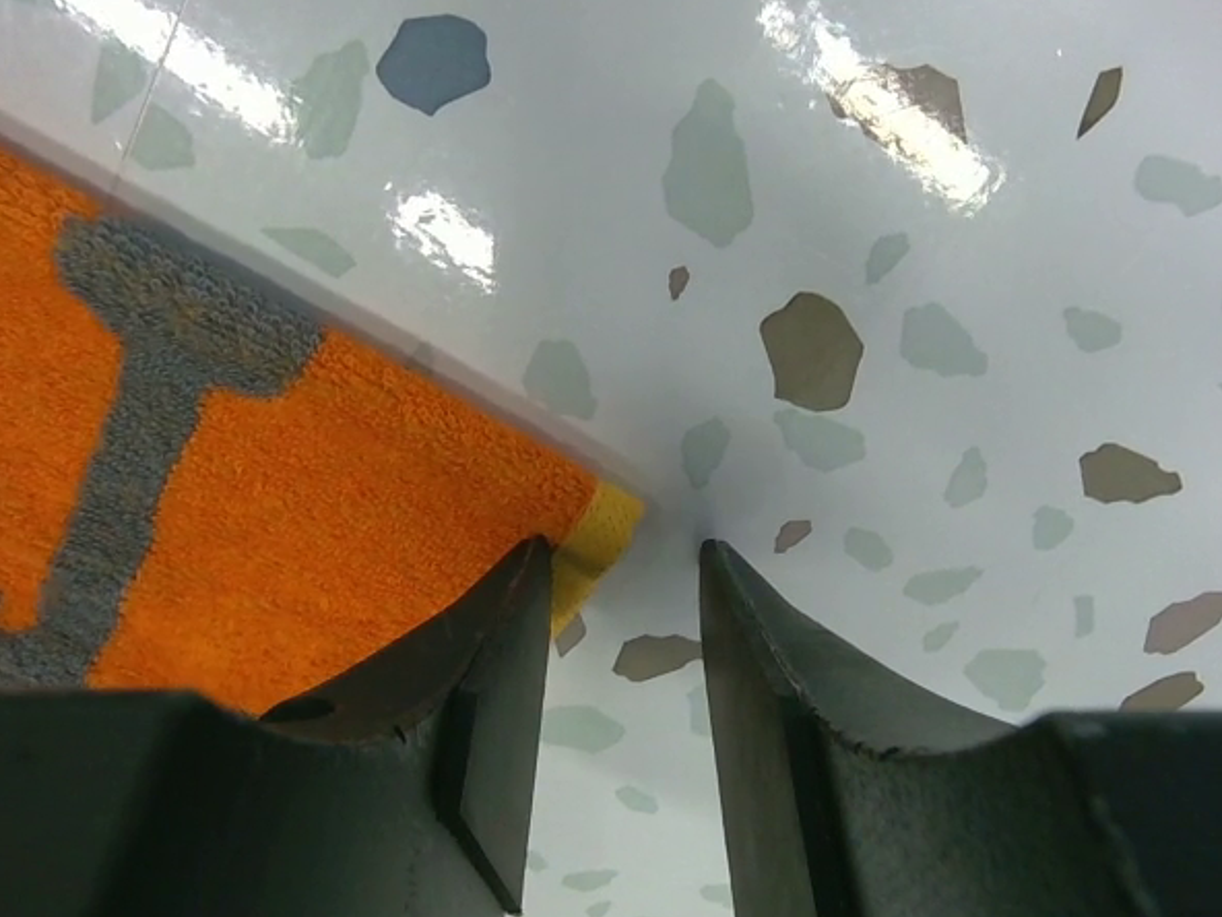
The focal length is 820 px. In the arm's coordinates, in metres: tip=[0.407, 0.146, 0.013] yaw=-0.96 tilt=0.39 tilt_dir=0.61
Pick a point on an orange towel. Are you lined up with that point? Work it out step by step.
Orange towel: at (213, 498)
Spot straight below the gripper: (624, 554)
Offset right in the image ≈ -0.073 m
Offset up in the image ≈ 0.012 m
Image right, in the arm's axes = (cos(yaw), sin(yaw)) = (cos(-0.96), sin(-0.96)) = (0.574, -0.819)
Image up, in the arm's axes = (-sin(yaw), cos(yaw)) = (0.819, 0.574)
Move = offset right × image right + offset up × image up = -0.073 × (0.574, -0.819) + 0.012 × (0.819, 0.574) = (-0.032, 0.067) m
Goal = tip + move = (0.407, 0.146) + (-0.032, 0.067) = (0.375, 0.213) m
Length of the move = √((-0.032)² + 0.067²) = 0.074 m
Lined up (within 0.02 m)? 0.074 ≥ 0.02, so no
